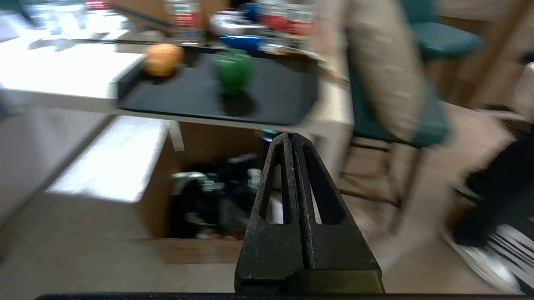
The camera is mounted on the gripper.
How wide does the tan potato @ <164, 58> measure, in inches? About 3.4 in
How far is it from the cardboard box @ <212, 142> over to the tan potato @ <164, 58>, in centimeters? About 72.0 cm
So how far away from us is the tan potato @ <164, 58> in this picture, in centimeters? About 59.7 cm
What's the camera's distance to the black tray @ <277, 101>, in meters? About 0.540 m
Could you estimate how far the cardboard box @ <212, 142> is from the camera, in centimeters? About 129.7 cm
